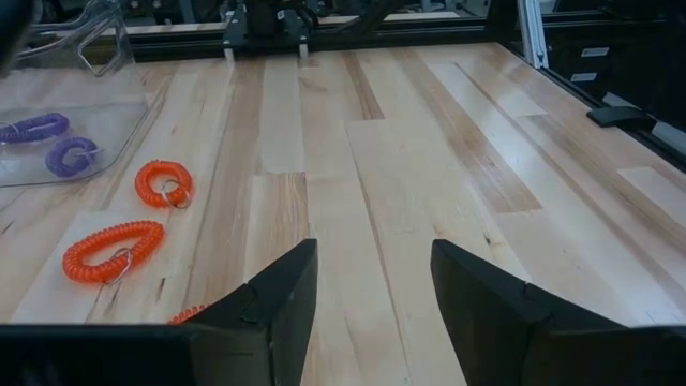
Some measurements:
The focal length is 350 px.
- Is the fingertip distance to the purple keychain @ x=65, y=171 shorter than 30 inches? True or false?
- True.
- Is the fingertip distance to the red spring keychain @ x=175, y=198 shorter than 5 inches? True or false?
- False.
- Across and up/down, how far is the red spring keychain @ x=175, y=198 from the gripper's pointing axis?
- Left: 5.6 inches, down: 1.5 inches.
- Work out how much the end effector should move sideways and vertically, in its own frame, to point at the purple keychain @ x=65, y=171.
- Left: 9.9 inches, down: 1.0 inches.
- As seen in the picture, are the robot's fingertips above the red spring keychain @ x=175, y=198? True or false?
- False.
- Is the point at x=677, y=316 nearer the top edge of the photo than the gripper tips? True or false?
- False.
